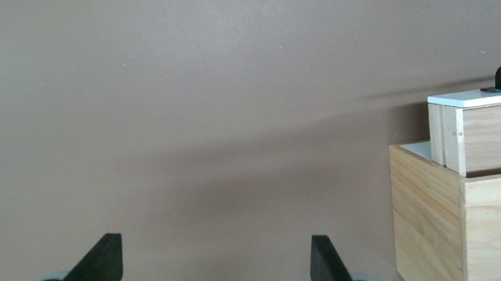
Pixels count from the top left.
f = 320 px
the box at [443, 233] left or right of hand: right
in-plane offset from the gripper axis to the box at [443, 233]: right 295 mm, down 119 mm
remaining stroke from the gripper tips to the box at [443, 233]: 269 mm
